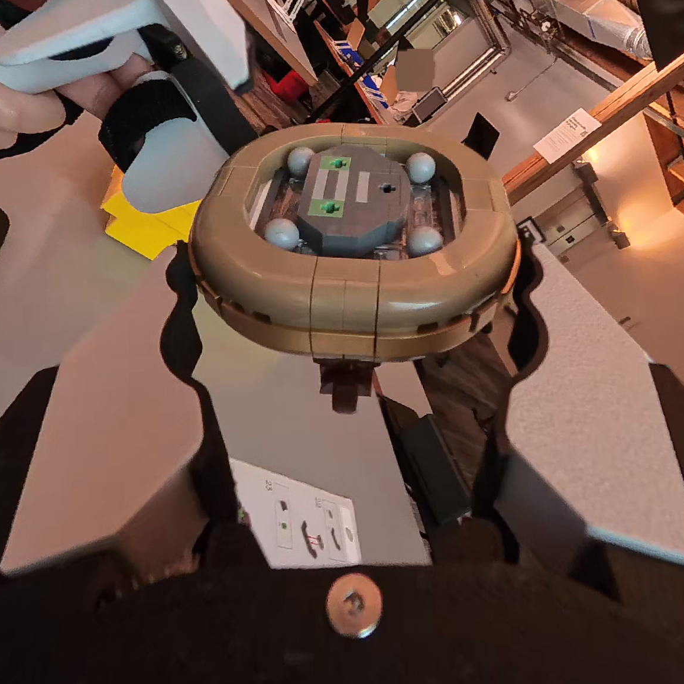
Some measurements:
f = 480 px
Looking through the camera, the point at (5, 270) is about 36 centimetres away.
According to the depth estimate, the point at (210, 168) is 19 centimetres from the camera.
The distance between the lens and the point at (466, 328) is 13 centimetres.
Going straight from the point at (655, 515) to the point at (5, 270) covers 42 centimetres.
